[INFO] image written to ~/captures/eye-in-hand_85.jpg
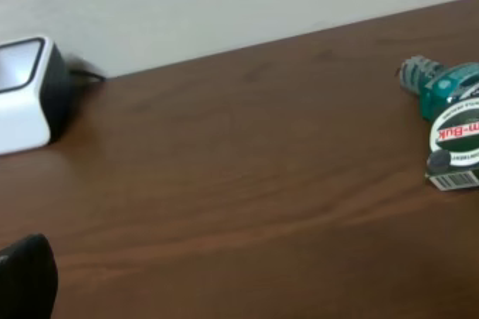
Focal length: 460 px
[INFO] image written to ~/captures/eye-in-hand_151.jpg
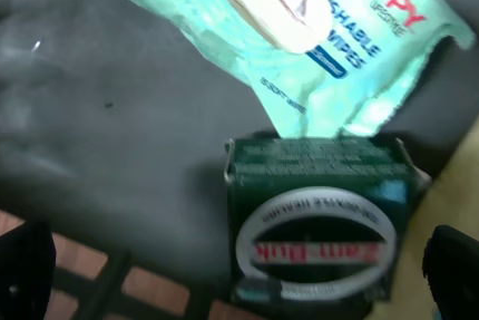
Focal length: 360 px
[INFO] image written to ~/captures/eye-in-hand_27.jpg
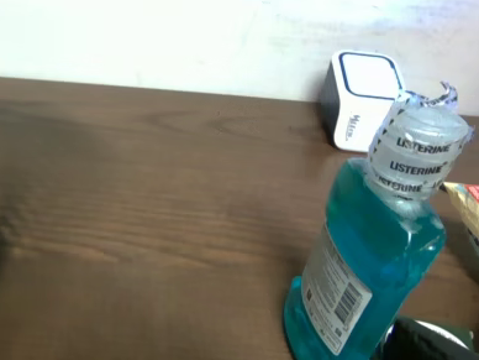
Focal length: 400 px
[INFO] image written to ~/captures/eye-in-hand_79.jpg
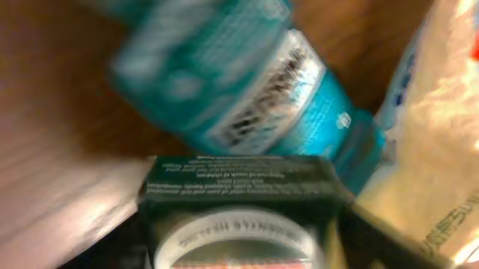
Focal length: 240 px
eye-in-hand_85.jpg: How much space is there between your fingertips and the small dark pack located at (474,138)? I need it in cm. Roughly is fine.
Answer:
About 25 centimetres.
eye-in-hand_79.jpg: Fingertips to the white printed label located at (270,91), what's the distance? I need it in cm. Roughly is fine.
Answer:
5 centimetres in a straight line.
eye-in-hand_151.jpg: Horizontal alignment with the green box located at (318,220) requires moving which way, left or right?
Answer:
Right, I think.
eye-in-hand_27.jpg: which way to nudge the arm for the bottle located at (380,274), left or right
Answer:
Right, I think.
